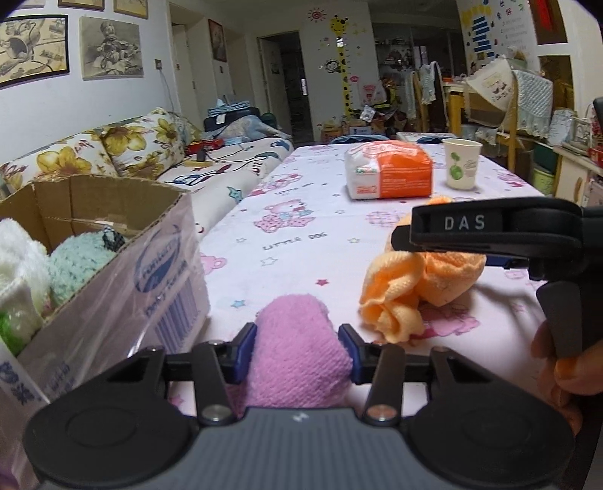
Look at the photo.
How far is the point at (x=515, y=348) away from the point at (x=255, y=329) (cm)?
15.9 centimeters.

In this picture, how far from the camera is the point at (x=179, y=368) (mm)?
87 millimeters.

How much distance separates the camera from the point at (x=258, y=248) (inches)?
11.2 inches.

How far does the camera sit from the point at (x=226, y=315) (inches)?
8.0 inches.

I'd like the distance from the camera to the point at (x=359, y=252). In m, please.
0.257 meters.

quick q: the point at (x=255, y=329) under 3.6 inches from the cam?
No.

